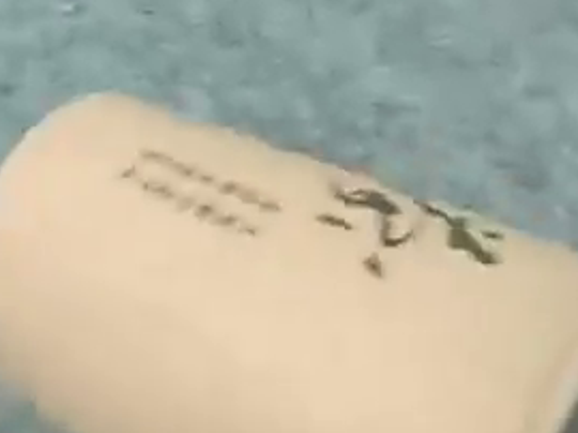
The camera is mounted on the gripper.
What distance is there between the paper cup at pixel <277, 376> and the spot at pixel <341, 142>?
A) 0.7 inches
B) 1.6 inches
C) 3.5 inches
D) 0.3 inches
C

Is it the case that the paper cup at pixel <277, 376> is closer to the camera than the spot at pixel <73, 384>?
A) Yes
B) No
A

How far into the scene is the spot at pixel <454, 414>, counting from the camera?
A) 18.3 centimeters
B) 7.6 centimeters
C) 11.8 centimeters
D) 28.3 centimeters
C

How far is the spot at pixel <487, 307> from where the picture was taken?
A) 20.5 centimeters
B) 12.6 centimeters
B

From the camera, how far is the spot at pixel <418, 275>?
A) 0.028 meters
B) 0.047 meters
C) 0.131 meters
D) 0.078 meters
C

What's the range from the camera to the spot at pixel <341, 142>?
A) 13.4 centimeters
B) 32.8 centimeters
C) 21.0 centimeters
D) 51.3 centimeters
C

